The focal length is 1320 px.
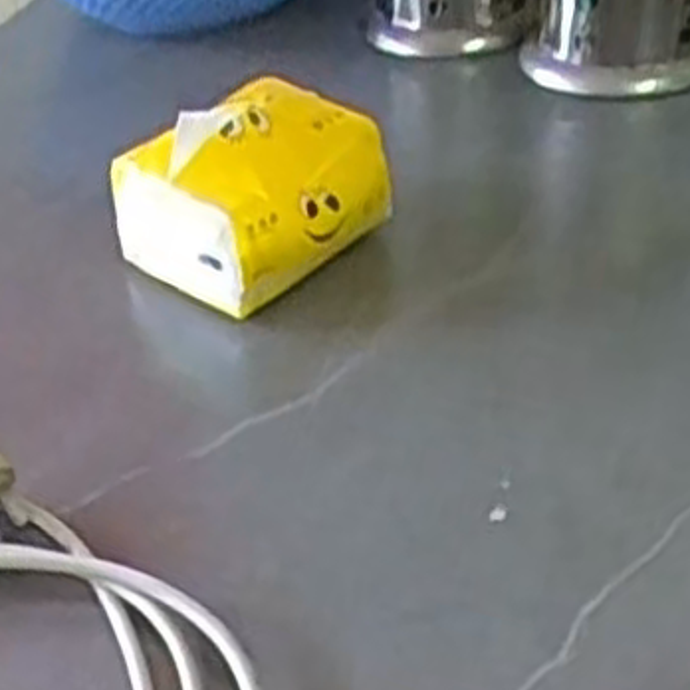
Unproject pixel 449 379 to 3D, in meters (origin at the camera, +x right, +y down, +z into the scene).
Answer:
(0.046, 0.016, 0.602)

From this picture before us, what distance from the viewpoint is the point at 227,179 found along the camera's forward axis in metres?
0.608

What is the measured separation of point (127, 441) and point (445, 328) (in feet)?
0.536

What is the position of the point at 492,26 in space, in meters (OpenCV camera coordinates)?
(0.091, -0.199, 0.851)

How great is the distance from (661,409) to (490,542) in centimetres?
11.4

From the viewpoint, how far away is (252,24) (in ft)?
2.919

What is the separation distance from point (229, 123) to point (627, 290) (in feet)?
0.691

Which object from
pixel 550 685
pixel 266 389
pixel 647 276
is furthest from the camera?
pixel 647 276

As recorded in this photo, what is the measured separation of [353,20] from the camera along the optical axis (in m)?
0.880

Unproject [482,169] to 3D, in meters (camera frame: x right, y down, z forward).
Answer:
(0.074, -0.096, 0.738)

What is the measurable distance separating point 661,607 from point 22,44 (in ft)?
2.043

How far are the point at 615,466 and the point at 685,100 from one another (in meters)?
0.325

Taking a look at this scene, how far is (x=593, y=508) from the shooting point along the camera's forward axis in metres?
0.528

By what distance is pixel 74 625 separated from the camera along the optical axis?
1.595 feet

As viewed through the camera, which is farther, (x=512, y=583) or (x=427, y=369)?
(x=427, y=369)

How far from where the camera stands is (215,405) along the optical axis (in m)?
0.593

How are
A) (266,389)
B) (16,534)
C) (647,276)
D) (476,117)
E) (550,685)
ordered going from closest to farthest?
(550,685) < (16,534) < (266,389) < (647,276) < (476,117)

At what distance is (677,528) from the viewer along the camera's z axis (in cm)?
50.9

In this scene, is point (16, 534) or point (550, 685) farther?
point (16, 534)

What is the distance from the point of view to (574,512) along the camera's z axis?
20.75 inches

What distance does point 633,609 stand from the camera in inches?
19.05

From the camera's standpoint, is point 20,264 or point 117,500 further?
point 20,264

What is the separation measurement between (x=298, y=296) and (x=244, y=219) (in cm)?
5.5
